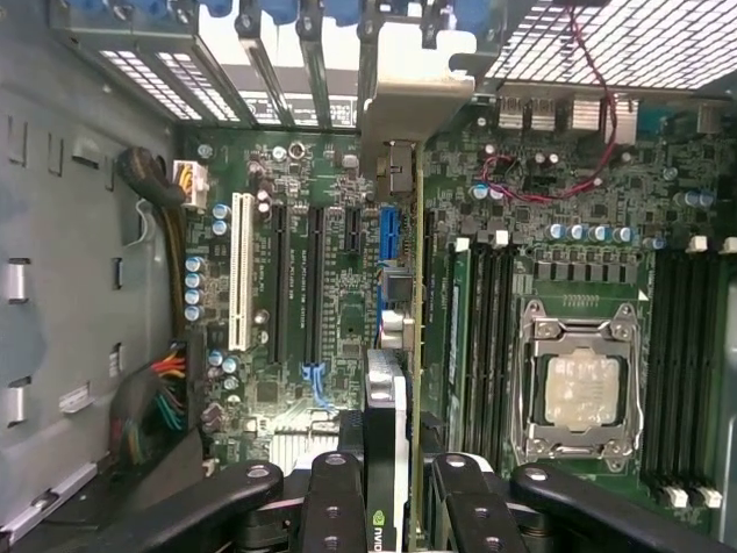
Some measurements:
Say the depth of the motherboard at 286,184. Measure in mm.
261 mm
Range to the gpu at 388,392 in mm?
127 mm
Under 500 mm from the camera, the spot at pixel 656,460? Reply YES or NO.
YES
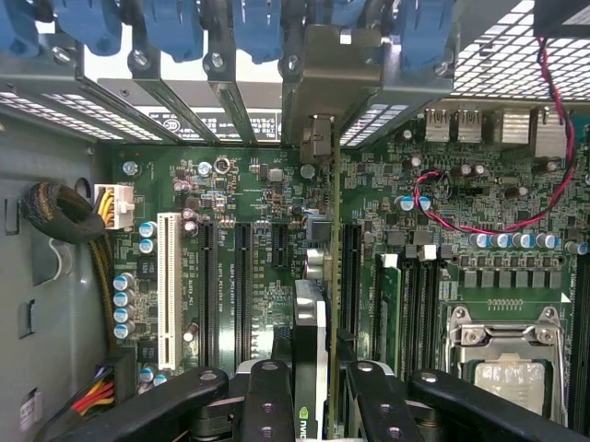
Say the depth of the gpu at 312,318. Measure in mm.
125 mm
Range to the spot at pixel 371,192 in mm?
211 mm
Under 440 mm from the camera, the motherboard at 250,184? Reply YES or NO.
YES
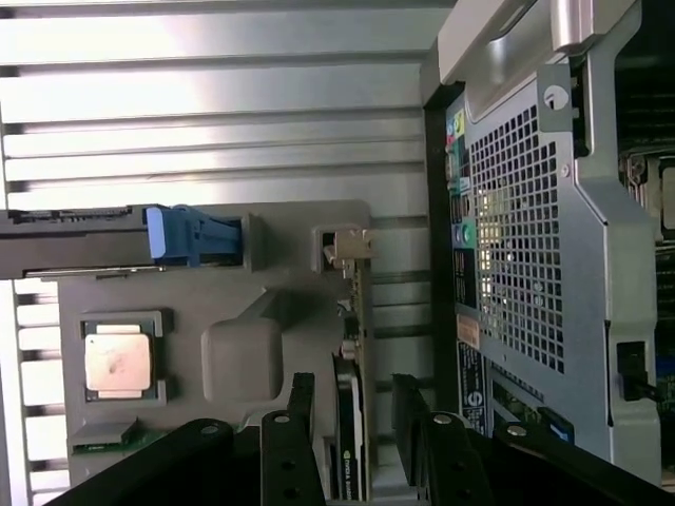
Say the depth of the gray tray at 239,364. Measure in mm.
153 mm
Range to the spot at pixel 62,28 in mm?
289 mm
Under 200 mm from the camera, the spot at pixel 589,411? Reply YES or NO.
YES
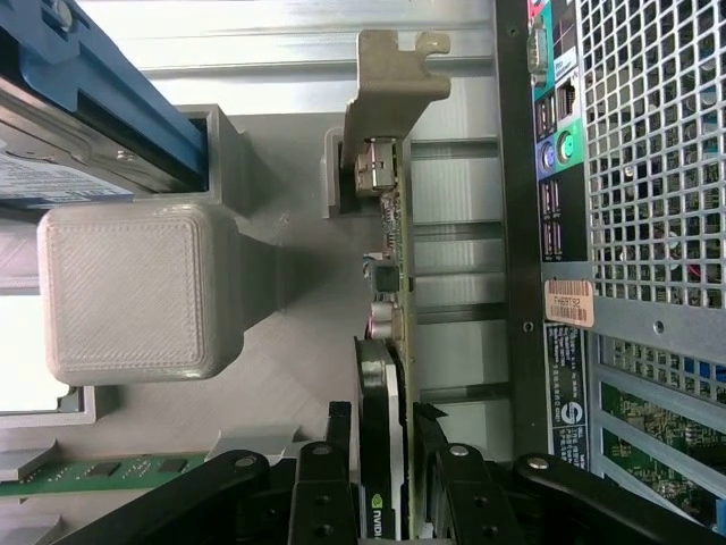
Say the depth of the gpu at 401,294. Measure in mm.
136 mm
Range to the grey tray post at 131,291 in mm?
68 mm
Under 200 mm from the camera, the silver end bracket at 391,84? Reply YES or NO.
YES
